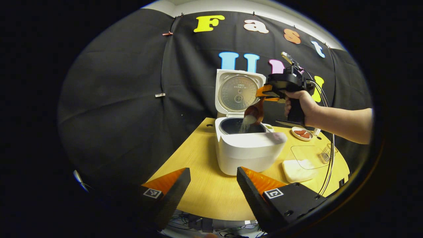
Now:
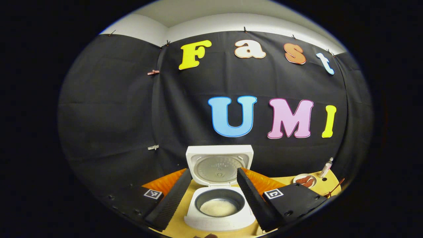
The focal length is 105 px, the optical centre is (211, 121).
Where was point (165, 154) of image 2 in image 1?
[170, 103]
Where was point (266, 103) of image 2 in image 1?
[266, 61]
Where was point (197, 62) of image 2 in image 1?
[211, 28]
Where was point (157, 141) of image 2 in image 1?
[164, 90]
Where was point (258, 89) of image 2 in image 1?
[260, 51]
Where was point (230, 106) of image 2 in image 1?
[238, 59]
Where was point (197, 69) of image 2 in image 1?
[210, 33]
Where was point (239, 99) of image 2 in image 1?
[245, 55]
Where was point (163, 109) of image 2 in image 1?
[174, 61]
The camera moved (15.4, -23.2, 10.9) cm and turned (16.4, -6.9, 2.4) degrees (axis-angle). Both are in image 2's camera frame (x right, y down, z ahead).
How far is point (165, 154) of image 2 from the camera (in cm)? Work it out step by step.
In image 1: (170, 103)
Lens distortion: too large to triangulate
Depth by eye ≈ 83.7 cm
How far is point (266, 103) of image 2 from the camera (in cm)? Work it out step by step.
In image 1: (266, 61)
Lens distortion: too large to triangulate
Depth by eye ≈ 62.2 cm
